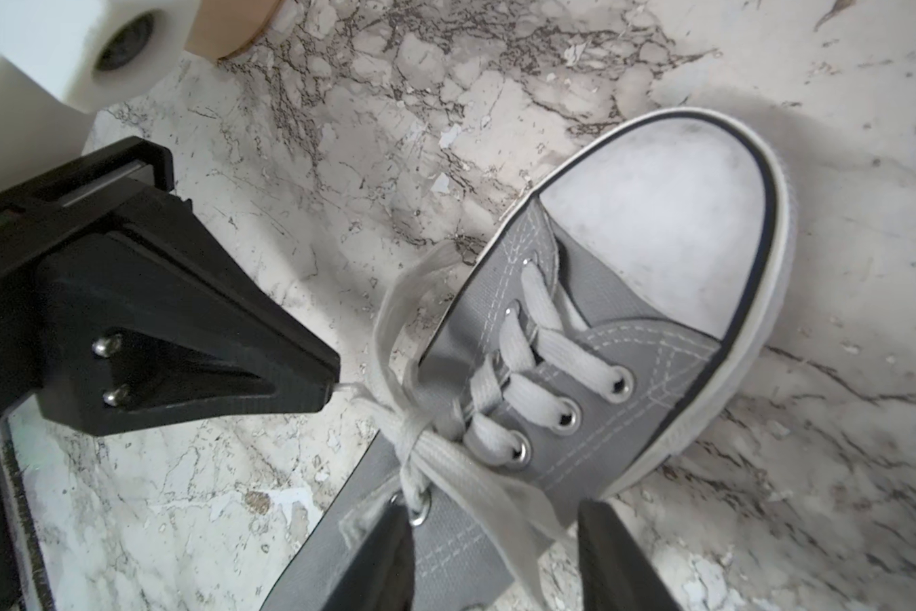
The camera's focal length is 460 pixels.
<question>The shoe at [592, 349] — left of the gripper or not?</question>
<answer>No</answer>
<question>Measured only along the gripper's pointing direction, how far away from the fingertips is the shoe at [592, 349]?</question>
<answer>About 41 millimetres</answer>
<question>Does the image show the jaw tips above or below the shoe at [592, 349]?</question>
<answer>Below</answer>
